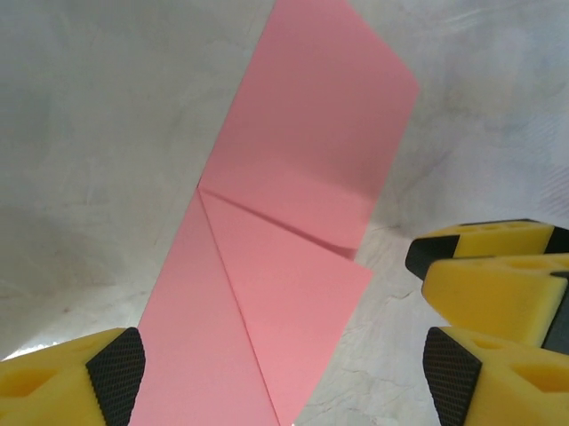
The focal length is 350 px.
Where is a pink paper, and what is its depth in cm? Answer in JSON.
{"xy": [305, 150], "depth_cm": 15.0}
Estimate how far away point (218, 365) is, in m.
0.14
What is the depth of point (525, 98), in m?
0.29
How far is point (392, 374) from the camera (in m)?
0.24
